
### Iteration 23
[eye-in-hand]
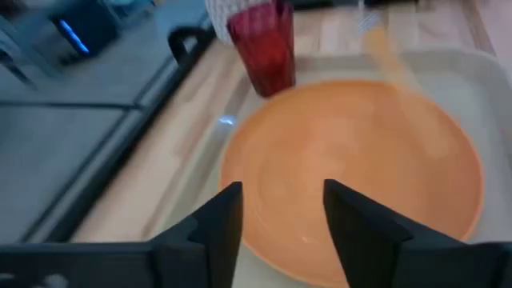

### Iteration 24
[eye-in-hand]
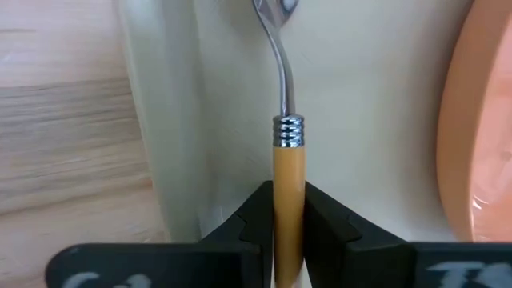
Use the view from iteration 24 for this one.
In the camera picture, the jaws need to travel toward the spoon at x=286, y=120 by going up.
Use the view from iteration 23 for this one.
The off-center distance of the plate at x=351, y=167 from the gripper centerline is three inches right.
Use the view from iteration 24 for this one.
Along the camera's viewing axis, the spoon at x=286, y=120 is three inches out.
